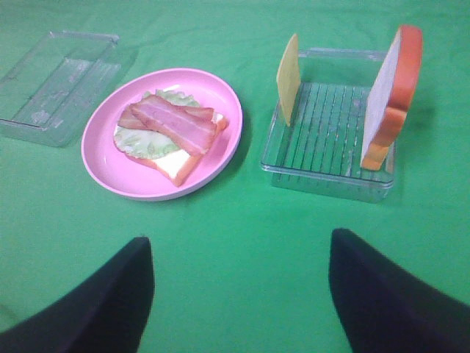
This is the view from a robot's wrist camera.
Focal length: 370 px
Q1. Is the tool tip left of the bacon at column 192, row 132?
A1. No

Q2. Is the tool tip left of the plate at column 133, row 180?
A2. No

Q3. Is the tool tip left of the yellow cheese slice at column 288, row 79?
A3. Yes

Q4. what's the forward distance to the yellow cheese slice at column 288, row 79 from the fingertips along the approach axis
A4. 352 millimetres

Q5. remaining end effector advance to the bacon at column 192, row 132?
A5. 327 millimetres

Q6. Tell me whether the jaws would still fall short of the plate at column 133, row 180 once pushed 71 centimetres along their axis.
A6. No

